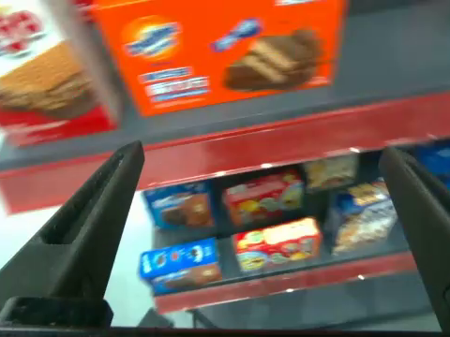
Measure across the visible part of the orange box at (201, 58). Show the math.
True size ≈ 19.1 cm
Endpoints: (115, 58), (335, 58)
Size in pixels = 335 - 115 = 220 px
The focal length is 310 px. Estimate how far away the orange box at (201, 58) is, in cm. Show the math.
Depth = focal length * true size / size in pixels = 310 * 19.1 / 220 = 26.9 cm
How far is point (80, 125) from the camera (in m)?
0.296
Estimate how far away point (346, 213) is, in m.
0.508
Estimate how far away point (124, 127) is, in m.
0.305
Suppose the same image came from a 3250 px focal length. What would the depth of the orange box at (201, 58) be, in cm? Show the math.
Depth = focal length * true size / size in pixels = 3250 * 19.1 / 220 = 282.2 cm
